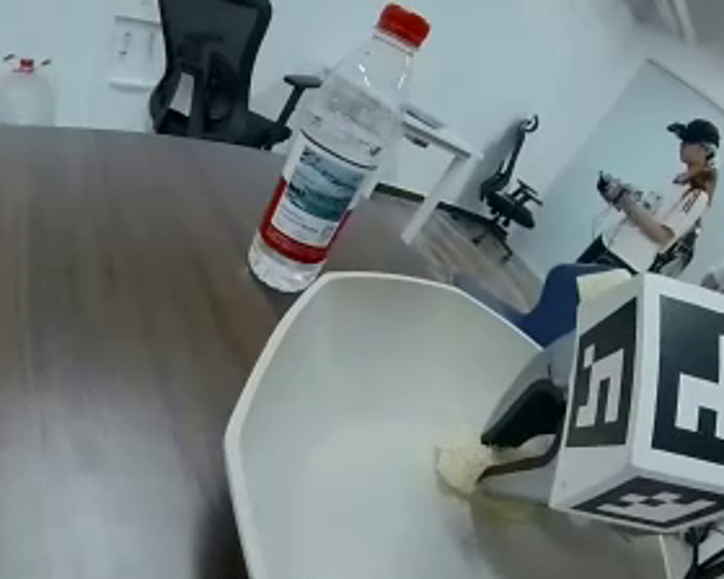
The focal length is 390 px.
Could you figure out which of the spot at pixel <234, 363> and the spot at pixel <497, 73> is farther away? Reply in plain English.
The spot at pixel <497, 73> is further.
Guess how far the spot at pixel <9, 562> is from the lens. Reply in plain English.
It's 9 cm away.
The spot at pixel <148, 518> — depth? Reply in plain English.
Roughly 14 cm from the viewpoint.
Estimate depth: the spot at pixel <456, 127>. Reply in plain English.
Somewhere near 363 cm.
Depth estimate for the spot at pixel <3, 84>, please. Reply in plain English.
The camera is 124 cm from the spot at pixel <3, 84>.
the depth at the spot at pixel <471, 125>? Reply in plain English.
Looks like 371 cm.
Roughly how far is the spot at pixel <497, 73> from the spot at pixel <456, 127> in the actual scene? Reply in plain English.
Roughly 61 cm in a straight line.
